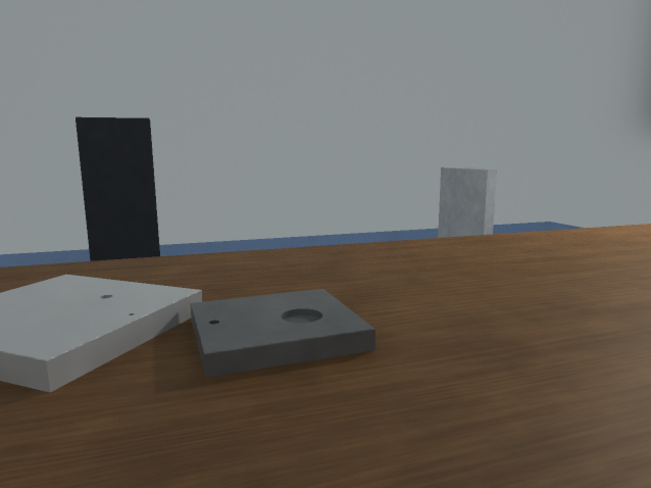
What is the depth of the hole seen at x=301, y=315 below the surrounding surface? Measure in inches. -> 0.2
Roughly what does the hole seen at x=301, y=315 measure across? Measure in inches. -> 1.3
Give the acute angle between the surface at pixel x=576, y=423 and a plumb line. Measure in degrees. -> 90
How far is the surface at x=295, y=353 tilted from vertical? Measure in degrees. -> 0
